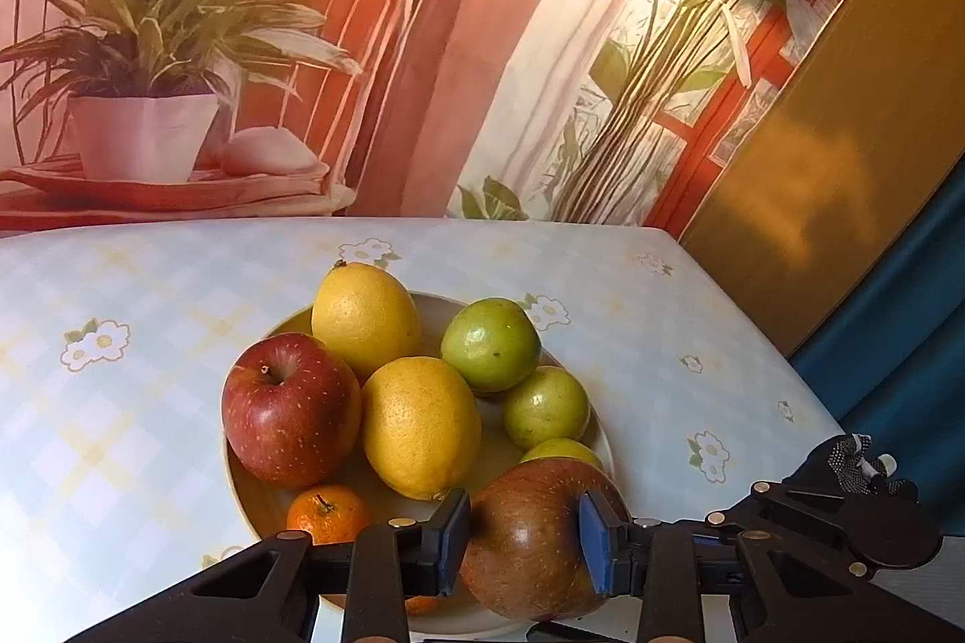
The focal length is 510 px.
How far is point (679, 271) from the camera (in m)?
0.533
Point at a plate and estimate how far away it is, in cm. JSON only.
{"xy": [253, 506], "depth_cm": 17.6}
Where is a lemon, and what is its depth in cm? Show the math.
Location: (421, 426)
Endpoints: (421, 356), (421, 500)
Apparent size = 500 - 356 = 144 px
True size ~ 6.1 cm
Depth = focal length * true size / apparent size = 510 * 6.1 / 144 = 21.6 cm
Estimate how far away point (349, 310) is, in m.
0.227
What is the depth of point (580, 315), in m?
0.394
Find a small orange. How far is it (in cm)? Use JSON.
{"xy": [327, 516], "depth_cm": 18.1}
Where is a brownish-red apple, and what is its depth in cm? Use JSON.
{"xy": [532, 553], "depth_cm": 14.1}
